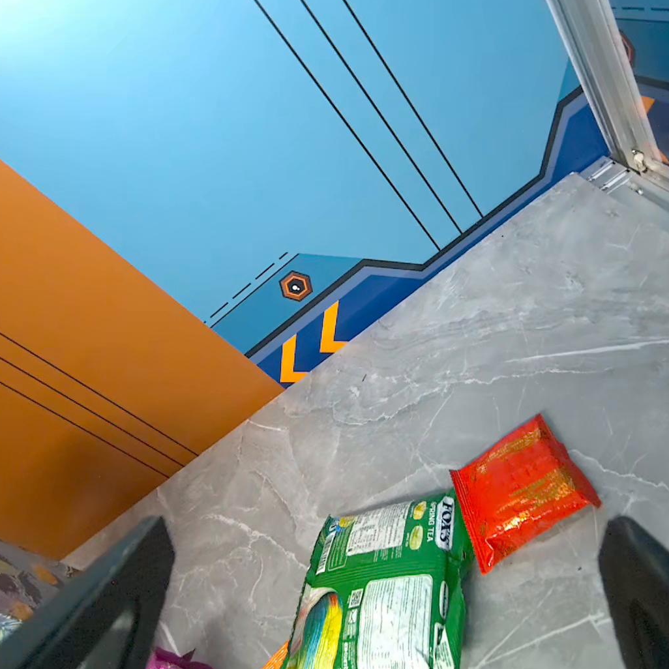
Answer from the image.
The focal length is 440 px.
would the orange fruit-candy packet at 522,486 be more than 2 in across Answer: yes
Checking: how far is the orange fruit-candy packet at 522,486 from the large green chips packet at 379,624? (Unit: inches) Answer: 5.6
